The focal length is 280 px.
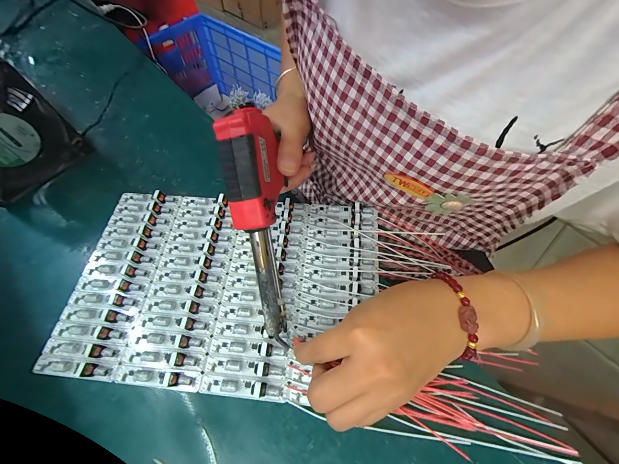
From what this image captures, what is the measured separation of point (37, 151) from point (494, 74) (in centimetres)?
44.4

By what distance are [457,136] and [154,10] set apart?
1.39 m

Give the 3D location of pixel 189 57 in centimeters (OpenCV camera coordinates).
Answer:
(-54.0, -79.3, 125.1)

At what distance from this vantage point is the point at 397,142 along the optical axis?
0.20m

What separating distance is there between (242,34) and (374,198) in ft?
3.88

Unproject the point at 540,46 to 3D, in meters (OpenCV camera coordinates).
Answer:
(0.121, -0.097, 0.144)

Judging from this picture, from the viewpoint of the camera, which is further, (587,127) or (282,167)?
(282,167)

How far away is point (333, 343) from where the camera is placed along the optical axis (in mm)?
188

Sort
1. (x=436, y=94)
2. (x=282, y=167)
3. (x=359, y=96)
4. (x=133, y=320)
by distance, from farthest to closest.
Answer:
1. (x=133, y=320)
2. (x=282, y=167)
3. (x=359, y=96)
4. (x=436, y=94)

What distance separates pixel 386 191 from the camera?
0.850 ft

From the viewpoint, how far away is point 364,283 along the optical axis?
0.27 meters

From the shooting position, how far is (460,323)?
19.0cm

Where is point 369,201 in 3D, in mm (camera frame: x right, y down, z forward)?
(61, -31, 279)

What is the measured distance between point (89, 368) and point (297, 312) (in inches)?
7.14

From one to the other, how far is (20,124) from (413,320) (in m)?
0.42

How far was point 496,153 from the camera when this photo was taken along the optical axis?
0.565ft

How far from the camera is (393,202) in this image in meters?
0.26

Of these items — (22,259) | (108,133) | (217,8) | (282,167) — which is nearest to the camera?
(282,167)

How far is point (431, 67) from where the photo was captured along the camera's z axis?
7.09 inches

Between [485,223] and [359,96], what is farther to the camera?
[485,223]

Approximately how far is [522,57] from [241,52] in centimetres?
127.4

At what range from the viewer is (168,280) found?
278 millimetres

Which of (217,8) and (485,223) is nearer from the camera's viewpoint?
(485,223)
